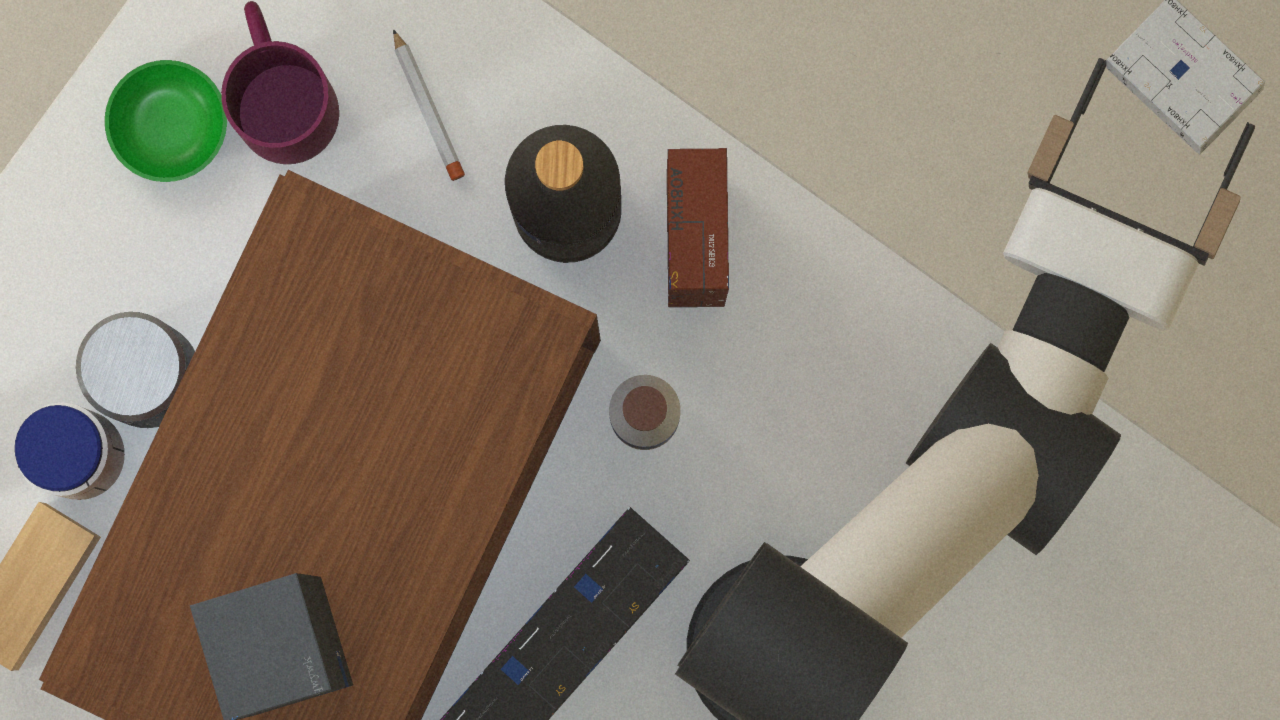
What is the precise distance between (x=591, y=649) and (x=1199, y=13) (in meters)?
1.33

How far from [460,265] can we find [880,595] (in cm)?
34.2

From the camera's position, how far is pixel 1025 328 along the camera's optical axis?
117.07 inches

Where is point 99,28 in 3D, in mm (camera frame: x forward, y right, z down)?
(4037, -488, -299)

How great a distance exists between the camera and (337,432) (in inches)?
111.91

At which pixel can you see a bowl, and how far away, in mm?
[165, 121], 3117 mm

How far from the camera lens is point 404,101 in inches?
122.89

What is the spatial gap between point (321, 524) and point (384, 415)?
8.0cm

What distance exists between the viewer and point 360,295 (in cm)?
284.8

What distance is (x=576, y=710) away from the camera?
3.10m

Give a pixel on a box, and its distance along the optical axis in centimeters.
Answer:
(271,645), 263.2 centimeters

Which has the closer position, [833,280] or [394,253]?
[394,253]

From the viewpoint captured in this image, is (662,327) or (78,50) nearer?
(662,327)

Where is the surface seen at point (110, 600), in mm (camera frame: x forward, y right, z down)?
(2836, -336, 153)

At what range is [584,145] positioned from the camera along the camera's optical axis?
2.90 m

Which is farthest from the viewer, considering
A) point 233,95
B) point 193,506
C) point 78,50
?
point 78,50

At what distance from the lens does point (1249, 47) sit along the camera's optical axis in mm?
4035

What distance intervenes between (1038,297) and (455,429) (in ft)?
1.36

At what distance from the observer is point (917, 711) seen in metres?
3.10
